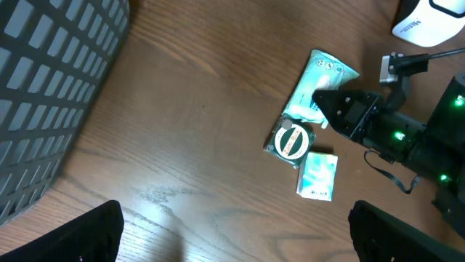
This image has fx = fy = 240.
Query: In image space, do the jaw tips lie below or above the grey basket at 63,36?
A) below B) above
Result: A)
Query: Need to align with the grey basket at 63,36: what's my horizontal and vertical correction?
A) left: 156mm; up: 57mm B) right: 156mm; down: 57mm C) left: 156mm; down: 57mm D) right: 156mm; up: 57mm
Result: A)
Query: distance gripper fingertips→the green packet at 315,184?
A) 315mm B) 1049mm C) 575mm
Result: A)
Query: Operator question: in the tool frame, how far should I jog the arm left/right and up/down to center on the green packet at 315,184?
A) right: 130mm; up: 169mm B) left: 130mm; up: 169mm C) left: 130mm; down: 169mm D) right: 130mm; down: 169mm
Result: D)
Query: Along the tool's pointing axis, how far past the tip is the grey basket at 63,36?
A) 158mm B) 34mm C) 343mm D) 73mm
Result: A)
